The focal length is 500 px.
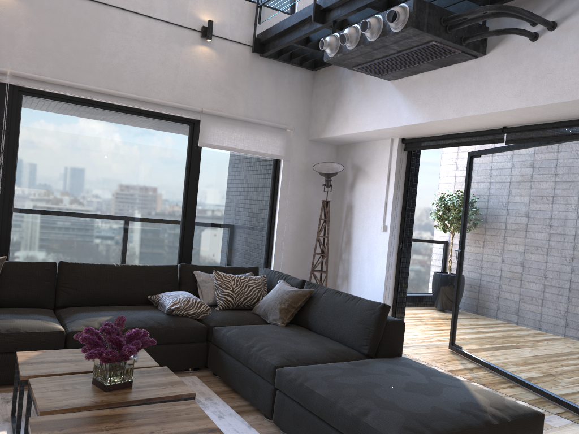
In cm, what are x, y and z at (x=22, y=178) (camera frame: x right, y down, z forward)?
(-221, -39, 416)

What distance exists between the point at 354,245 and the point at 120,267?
240 centimetres

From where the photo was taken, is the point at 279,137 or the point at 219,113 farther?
the point at 279,137

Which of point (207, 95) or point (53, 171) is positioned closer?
point (53, 171)

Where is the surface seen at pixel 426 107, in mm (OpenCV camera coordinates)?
(1092, -941, 4011)

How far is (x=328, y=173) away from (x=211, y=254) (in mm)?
1449

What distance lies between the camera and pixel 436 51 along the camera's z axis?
11.6ft

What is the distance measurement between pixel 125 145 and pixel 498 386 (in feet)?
12.6

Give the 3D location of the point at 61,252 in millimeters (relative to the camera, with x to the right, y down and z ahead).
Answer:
(-1974, 244, 4348)

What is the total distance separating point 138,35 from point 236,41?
37.5 inches

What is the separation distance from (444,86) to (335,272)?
241cm

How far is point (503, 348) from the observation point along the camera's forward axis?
14.5ft

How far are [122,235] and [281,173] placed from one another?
1745mm

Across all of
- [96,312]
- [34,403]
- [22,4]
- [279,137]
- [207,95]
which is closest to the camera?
[34,403]

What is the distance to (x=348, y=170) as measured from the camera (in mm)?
5466

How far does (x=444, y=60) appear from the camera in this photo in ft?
12.2

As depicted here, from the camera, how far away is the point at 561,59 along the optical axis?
121 inches

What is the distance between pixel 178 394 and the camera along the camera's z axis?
2262mm

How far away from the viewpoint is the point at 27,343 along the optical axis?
3.07 m

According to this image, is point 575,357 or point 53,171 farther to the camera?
point 53,171

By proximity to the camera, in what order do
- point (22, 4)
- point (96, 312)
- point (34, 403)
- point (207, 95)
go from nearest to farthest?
point (34, 403), point (96, 312), point (22, 4), point (207, 95)

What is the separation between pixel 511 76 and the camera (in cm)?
336

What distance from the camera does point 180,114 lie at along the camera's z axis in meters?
4.71
